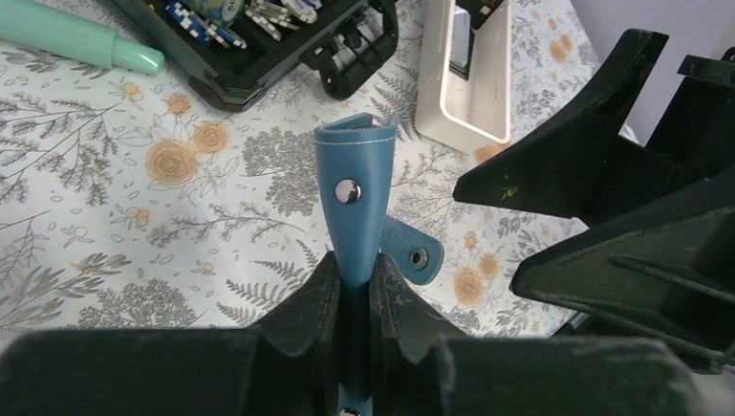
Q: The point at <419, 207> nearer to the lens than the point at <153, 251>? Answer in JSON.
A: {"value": false}
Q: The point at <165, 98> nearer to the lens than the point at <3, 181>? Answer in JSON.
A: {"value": false}
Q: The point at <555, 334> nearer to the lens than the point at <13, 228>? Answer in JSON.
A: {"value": false}
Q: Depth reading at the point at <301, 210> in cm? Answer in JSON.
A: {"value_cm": 38.8}
